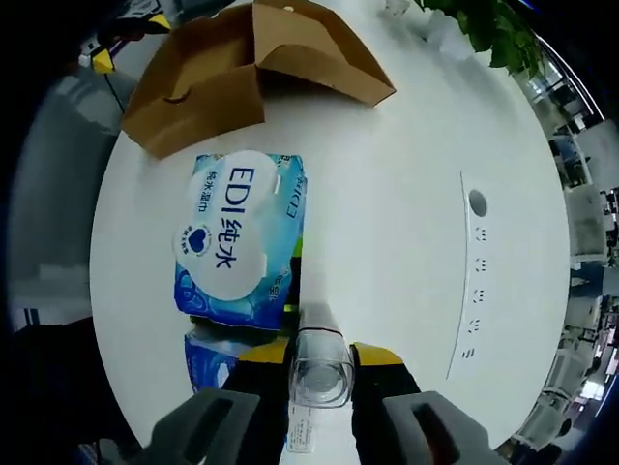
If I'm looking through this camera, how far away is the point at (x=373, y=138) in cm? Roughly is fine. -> roughly 21 cm
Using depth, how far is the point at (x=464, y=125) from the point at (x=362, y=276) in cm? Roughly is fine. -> roughly 31 cm
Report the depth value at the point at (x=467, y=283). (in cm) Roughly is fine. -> roughly 21 cm
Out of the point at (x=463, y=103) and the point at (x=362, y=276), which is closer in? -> the point at (x=362, y=276)
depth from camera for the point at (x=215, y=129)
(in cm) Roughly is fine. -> roughly 18 cm
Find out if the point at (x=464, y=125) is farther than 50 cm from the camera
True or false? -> false
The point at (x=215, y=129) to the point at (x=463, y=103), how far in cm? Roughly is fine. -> roughly 42 cm
